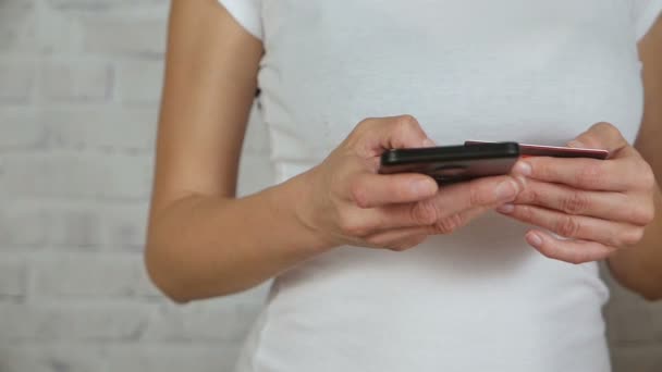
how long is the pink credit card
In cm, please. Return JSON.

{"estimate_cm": 8.2}

